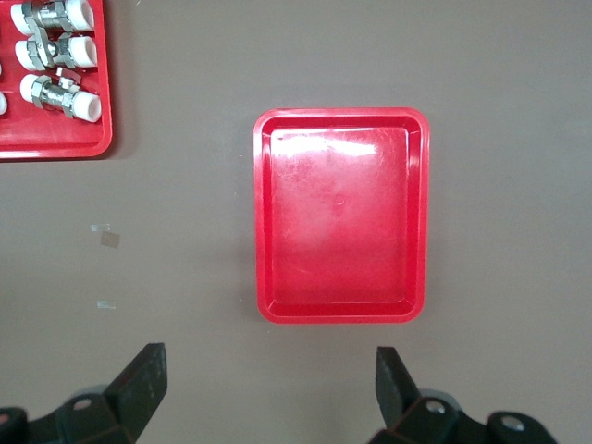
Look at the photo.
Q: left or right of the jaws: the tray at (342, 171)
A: right
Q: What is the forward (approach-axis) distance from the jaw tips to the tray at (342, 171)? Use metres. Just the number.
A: 0.415
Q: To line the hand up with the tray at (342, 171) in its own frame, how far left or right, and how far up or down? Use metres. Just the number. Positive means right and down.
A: 0.085, -0.094
